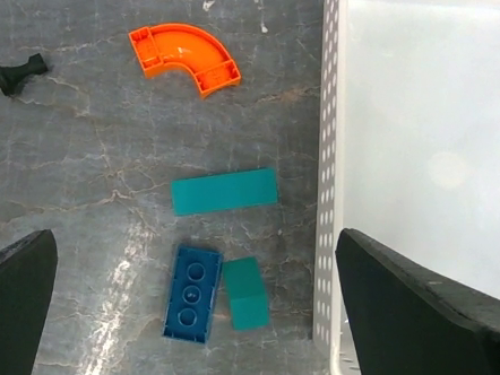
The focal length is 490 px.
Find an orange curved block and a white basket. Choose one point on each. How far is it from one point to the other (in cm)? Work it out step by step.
Orange curved block: at (172, 45), depth ≈ 36.6 cm
White basket: at (499, 90), depth ≈ 37.1 cm
Offset in the image plane ≈ 25.1 cm
Depth offset = 37.1 − 36.6 = 0.5 cm
Total distance = √(offset in the image plane² + depth offset²) = √(25.1² + 0.5²) = 25.1 cm
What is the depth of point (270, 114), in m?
0.371
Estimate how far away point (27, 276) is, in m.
0.124
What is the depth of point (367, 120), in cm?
36.8
